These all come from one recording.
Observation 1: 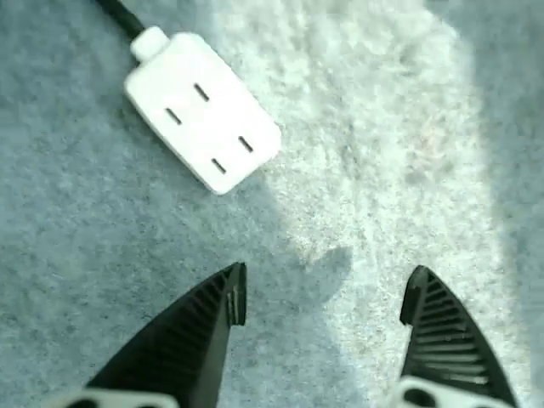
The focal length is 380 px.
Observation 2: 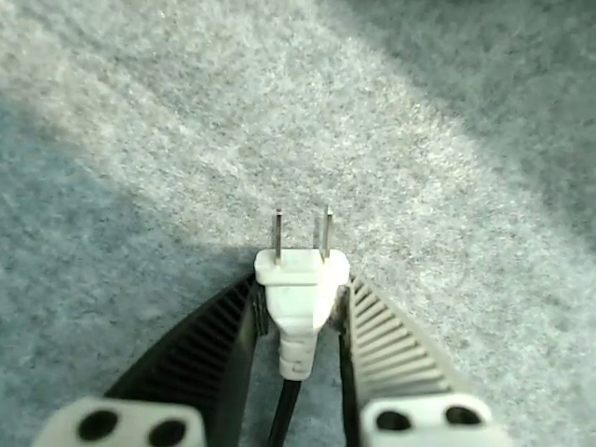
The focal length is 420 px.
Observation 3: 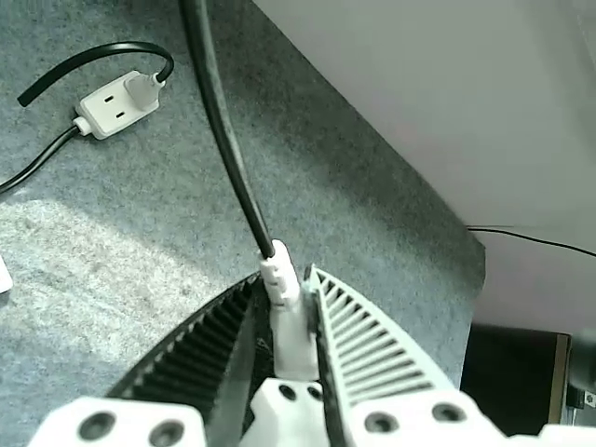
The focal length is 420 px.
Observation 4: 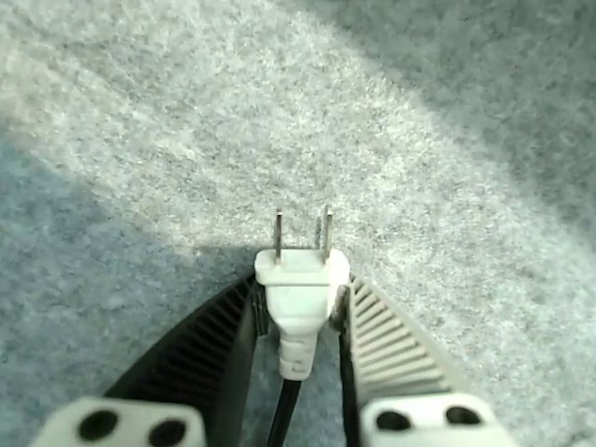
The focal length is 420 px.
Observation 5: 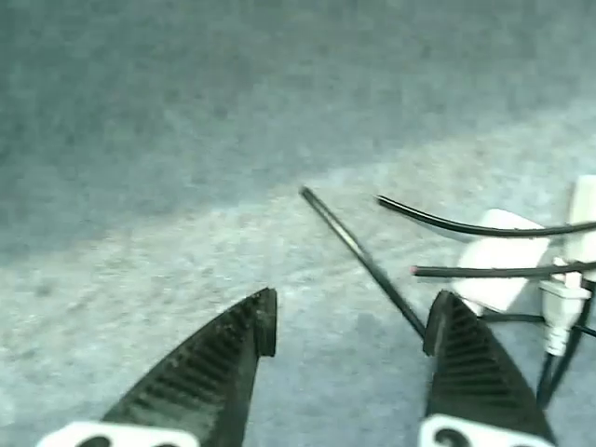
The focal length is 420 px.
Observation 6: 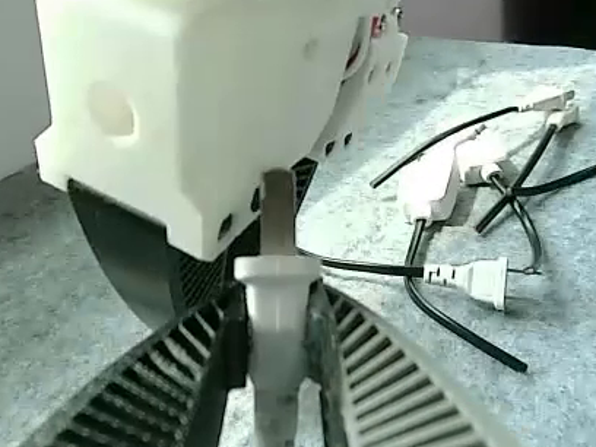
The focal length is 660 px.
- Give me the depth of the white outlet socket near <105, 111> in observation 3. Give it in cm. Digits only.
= 28.9
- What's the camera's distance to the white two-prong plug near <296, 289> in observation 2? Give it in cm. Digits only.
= 11.4
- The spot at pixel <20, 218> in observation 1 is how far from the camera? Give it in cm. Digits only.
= 16.3
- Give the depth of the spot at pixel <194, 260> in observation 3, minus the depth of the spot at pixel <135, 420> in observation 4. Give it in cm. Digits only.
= 27.6
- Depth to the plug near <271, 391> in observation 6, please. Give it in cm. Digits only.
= 12.8
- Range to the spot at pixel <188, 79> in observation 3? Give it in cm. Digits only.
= 35.3
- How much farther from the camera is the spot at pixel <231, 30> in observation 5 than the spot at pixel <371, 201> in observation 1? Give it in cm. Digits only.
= 4.9
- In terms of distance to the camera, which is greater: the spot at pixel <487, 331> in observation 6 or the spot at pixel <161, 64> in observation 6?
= spot at pixel <487, 331> in observation 6
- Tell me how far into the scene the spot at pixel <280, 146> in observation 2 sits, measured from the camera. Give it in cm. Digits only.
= 11.5
